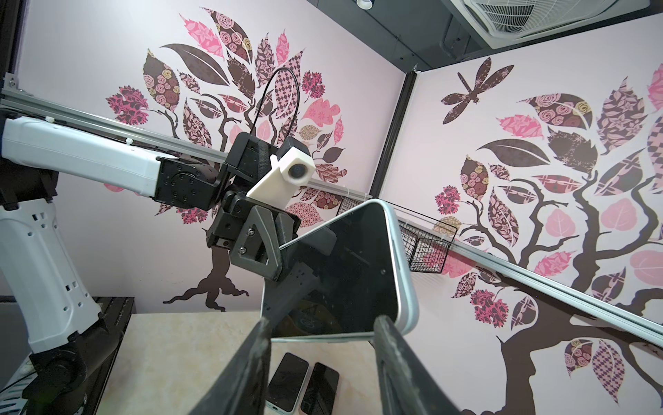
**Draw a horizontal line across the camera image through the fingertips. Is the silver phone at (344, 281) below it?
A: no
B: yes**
A: no

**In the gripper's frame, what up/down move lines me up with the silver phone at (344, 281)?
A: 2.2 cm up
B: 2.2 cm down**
B: 2.2 cm down

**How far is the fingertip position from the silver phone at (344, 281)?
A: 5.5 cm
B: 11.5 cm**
A: 5.5 cm

